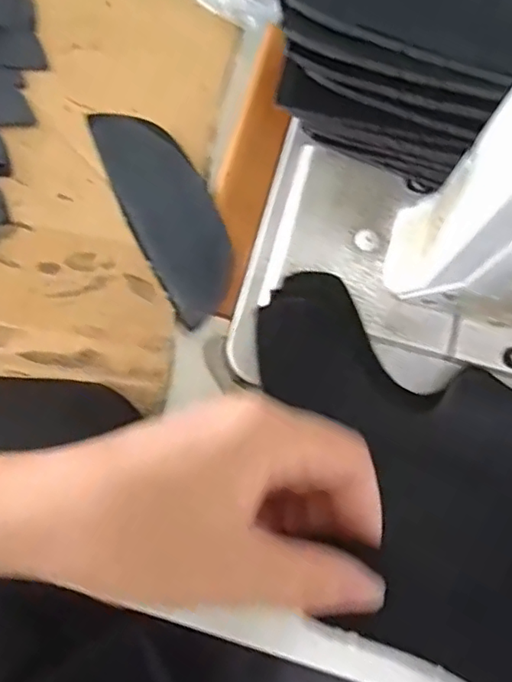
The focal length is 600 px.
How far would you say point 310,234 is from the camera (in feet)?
1.057

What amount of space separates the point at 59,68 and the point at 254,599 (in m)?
0.345

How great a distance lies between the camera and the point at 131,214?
338 millimetres

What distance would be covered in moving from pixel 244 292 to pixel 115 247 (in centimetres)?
7.8

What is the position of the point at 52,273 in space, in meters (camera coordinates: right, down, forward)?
(-0.111, -0.037, 0.322)

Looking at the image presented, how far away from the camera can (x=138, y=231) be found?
33.5cm

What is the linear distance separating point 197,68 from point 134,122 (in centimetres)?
6.2

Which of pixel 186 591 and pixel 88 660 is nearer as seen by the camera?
pixel 186 591

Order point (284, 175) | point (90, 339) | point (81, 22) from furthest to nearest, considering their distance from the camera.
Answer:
point (81, 22) → point (284, 175) → point (90, 339)

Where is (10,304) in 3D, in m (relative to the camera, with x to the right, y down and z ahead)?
(-0.131, -0.020, 0.314)

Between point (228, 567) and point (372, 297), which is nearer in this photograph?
point (228, 567)

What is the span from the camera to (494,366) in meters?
0.308

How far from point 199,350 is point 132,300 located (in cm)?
4.5

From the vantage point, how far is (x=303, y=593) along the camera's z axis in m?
0.182

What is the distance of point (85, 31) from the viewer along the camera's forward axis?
38.7 cm

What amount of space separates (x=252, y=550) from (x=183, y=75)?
0.322 m

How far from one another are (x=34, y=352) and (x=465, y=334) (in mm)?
224

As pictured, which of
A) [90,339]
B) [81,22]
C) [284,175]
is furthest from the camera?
[81,22]

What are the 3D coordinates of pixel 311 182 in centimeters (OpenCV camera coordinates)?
(3.0, -8.8, 33.0)

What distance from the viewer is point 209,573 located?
16.9 centimetres

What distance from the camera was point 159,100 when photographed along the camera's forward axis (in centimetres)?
37.9

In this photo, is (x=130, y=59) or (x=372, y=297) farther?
(x=130, y=59)

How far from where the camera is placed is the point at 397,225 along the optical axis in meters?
0.323
